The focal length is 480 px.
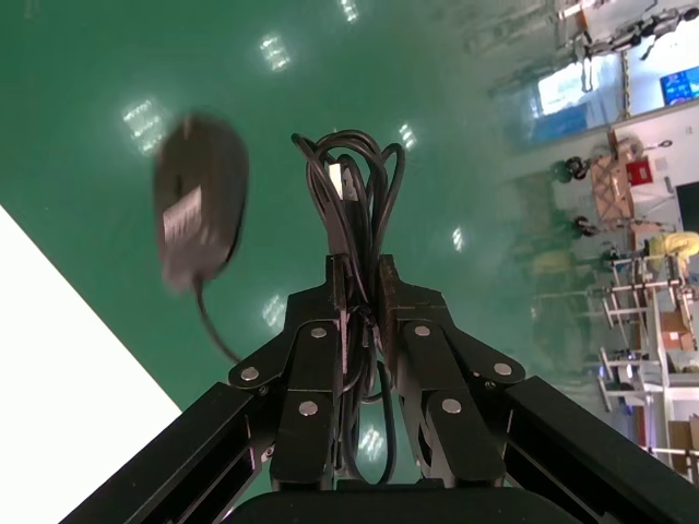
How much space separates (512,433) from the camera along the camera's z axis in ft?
0.316

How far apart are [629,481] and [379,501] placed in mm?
40

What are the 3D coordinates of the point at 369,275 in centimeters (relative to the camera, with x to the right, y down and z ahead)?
(0.6, 0.4, 15.4)

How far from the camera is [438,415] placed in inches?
3.45

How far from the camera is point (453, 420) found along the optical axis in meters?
0.087

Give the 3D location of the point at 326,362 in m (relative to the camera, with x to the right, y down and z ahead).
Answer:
(-0.005, 0.022, 0.104)

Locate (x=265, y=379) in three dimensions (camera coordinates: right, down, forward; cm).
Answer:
(-1.8, 2.5, 10.0)

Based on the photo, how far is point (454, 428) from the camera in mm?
85

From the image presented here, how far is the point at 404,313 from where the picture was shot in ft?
0.409

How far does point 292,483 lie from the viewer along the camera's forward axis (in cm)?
7.4

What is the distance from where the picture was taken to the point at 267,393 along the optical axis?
100 mm

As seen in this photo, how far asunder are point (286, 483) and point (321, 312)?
0.056 metres

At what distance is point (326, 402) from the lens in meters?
0.091

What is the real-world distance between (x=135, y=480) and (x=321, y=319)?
59 mm

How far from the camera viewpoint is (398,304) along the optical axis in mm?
130
